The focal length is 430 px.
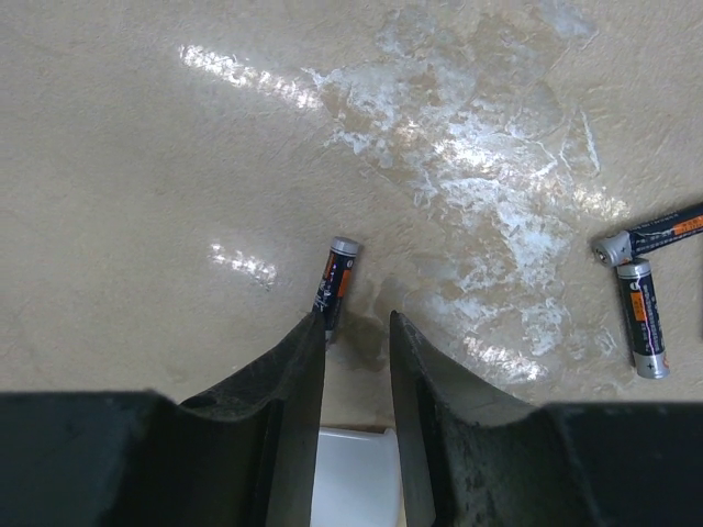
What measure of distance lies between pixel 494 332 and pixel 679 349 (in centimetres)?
6.7

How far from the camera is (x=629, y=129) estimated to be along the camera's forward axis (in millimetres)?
142

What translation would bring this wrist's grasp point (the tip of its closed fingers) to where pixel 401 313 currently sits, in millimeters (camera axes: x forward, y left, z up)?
(2, -16, 3)

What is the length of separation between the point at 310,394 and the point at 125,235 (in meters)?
0.108

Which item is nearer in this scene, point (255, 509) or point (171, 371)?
point (255, 509)

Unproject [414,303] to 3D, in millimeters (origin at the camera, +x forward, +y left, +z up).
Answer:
(160, -20, -12)

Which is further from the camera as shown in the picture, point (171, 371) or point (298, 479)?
point (171, 371)

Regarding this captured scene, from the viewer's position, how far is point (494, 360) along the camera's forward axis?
0.162m

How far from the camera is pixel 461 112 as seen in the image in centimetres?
14.5

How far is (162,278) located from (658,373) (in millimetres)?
184

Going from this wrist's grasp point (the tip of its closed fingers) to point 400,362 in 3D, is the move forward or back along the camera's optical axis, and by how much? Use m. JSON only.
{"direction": "back", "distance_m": 0.048}

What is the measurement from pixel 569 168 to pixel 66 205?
18.4 centimetres

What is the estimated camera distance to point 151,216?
161mm

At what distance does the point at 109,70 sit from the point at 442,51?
11.6 cm

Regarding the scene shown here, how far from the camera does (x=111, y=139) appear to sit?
0.156 metres

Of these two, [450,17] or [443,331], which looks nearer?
[450,17]

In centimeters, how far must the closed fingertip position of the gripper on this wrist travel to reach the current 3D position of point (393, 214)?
4.0

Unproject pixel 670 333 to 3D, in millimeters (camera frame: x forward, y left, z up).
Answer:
(154, -112, -23)

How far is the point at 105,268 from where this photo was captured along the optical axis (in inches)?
6.56

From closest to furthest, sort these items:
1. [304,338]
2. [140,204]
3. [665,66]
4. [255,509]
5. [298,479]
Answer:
[255,509] < [298,479] < [304,338] < [665,66] < [140,204]

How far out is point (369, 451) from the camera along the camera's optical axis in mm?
169

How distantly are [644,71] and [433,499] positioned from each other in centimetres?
14.6

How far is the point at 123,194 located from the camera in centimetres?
16.0

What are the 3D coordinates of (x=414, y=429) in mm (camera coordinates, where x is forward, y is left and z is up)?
(78, -10, -29)

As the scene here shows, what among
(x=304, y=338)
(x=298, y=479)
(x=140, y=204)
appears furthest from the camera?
(x=140, y=204)

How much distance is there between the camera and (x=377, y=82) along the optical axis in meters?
0.145

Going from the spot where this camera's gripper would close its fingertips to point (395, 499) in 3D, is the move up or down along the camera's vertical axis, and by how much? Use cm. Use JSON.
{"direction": "down", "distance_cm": 7.4}
